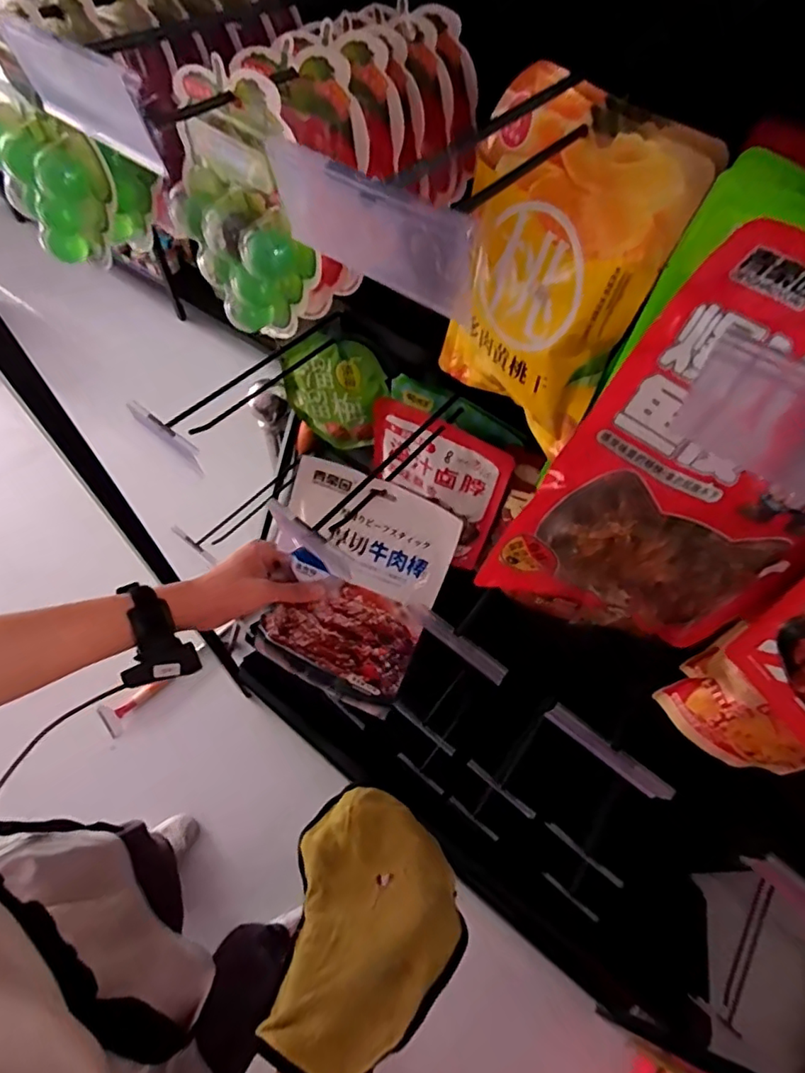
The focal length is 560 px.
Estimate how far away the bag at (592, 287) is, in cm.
43.9
